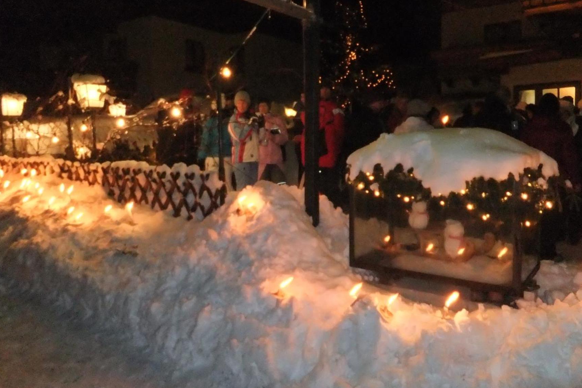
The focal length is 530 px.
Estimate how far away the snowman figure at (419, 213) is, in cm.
529.7
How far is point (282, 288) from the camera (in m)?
5.01
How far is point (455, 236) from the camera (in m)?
5.20
